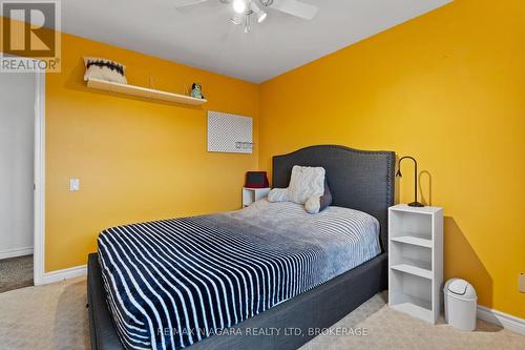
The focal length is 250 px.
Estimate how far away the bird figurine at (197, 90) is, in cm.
334.0
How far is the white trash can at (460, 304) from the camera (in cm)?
184.6
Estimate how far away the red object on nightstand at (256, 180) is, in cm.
389.1
